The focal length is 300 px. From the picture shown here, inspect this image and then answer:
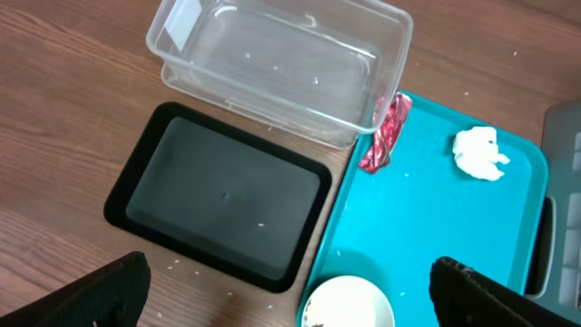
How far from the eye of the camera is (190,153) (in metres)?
0.44

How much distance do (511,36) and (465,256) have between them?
0.40m

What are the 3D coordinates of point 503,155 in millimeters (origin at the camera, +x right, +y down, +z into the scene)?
(320, -13, 441)

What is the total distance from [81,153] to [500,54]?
0.70m

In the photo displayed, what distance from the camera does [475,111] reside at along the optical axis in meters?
0.49

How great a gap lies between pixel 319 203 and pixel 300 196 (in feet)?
0.09

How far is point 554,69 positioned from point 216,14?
0.59 m

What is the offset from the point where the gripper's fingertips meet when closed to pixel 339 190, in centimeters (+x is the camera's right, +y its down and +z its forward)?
(7.3, 0.4, 34.2)

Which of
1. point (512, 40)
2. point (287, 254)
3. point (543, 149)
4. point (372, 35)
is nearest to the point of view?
point (287, 254)

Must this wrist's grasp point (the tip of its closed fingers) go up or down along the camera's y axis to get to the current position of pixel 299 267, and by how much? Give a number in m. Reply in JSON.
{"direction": "down", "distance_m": 0.112}

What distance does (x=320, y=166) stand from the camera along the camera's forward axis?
445mm

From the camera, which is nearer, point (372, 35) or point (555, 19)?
point (372, 35)

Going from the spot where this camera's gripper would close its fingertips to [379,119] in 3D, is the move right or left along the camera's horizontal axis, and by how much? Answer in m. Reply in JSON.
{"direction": "right", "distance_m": 0.110}

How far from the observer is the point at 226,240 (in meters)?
0.42

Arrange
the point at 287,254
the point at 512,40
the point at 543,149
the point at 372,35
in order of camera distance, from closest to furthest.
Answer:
1. the point at 287,254
2. the point at 372,35
3. the point at 543,149
4. the point at 512,40

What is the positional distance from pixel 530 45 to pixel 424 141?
0.28 metres

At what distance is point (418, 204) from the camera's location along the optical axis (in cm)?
45.1

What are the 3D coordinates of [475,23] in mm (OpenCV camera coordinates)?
(329, -253, 521)

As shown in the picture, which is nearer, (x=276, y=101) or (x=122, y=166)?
(x=276, y=101)

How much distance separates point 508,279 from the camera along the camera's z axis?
0.44 m

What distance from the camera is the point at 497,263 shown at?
443mm

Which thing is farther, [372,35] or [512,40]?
[512,40]

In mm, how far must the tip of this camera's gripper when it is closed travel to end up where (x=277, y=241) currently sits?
339

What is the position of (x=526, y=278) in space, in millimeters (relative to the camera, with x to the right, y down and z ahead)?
(348, 169, 433)

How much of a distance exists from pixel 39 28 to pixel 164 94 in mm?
225

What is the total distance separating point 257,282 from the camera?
1.348 feet

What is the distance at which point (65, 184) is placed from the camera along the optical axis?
417mm
